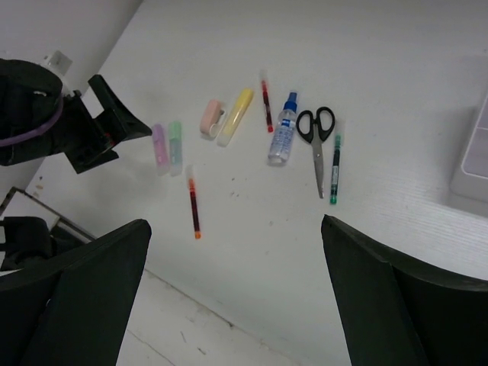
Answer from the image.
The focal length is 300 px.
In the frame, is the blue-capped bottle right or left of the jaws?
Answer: right
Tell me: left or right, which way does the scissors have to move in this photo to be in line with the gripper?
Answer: left
